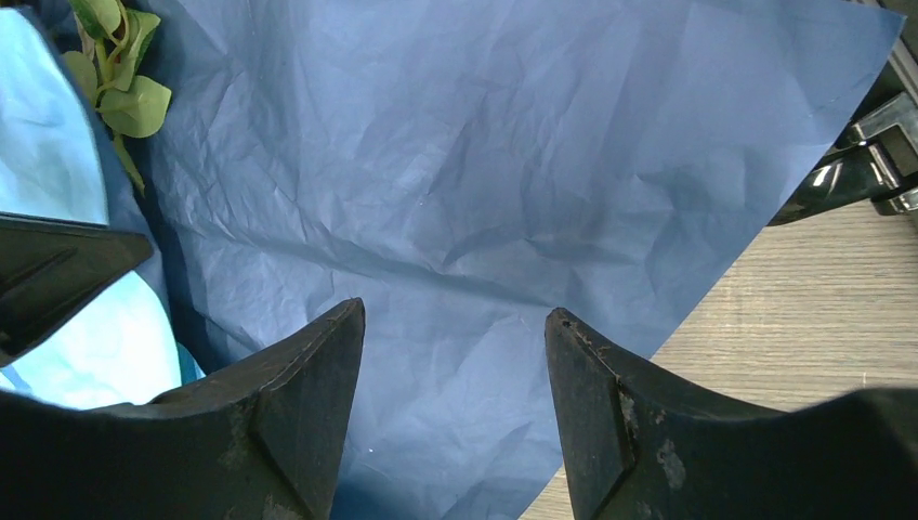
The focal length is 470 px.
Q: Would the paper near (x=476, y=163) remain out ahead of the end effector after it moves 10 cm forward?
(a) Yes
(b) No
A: b
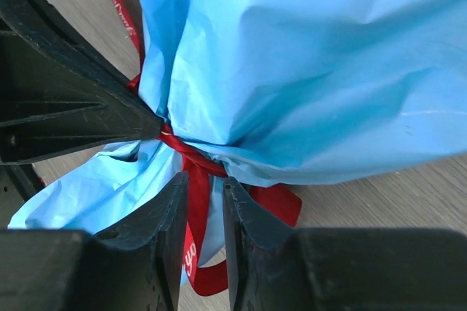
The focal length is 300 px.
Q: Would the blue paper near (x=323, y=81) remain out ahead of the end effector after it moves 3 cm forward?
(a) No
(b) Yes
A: a
